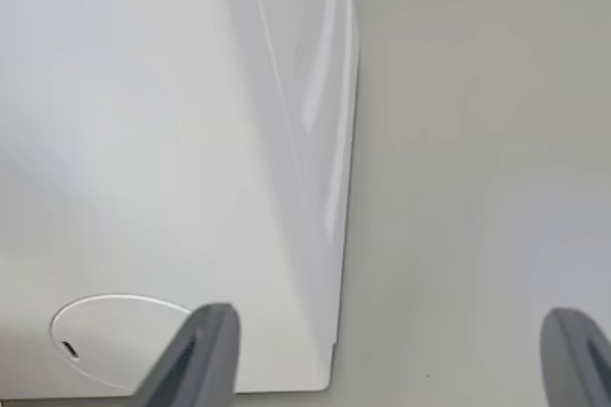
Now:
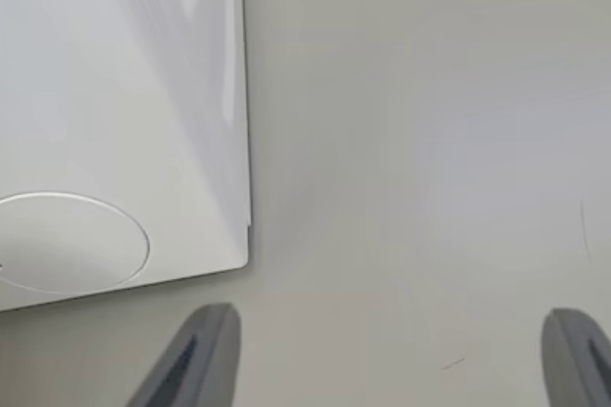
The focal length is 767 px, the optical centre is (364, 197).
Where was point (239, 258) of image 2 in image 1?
[320, 379]
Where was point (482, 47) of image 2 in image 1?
[600, 185]
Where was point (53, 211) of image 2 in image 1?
[140, 313]
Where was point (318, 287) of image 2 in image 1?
out of view
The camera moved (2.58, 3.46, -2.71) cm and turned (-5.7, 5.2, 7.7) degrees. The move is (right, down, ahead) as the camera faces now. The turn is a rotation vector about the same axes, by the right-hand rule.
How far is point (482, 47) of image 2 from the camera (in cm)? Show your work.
Match in image 1: (600, 185)
Lens distortion: small
With the camera's turn undone = (600, 185) rotated by (5.7, -5.2, -7.7) degrees = (519, 83)
Parallax in x = 519 - 482 = 37 px
Pixels from centre = 519 - 364 = 155 px
Depth = (focal length * move right - pixels from centre * move ahead) / parallax = (767 * 2.58 - 155 * (-2.71)) / 37 = (1978.86 - (-420.05)) / 37 = 2398.91 / 37 = 64.8 cm
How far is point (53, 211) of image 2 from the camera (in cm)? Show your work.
Match in image 1: (140, 313)
Lens distortion: small
With the camera's turn undone = (140, 313) rotated by (5.7, -5.2, -7.7) degrees = (79, 272)
Parallax in y = 272 - 211 = 61 px
Pixels from centre = 272 - 197 = 75 px
Depth = (focal length * move down - pixels from centre * move ahead) / parallax = (767 * 3.46 - 75 * (-2.71)) / 61 = (2653.82 - (-203.25)) / 61 = 2857.07 / 61 = 46.8 cm
